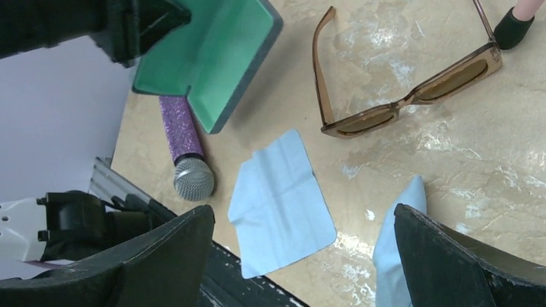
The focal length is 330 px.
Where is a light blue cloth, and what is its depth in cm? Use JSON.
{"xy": [278, 213], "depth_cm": 36.6}
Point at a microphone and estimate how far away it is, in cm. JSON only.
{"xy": [194, 181], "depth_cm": 41.0}
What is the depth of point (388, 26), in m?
0.308
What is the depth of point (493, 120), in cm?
24.4
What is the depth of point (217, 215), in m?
0.434
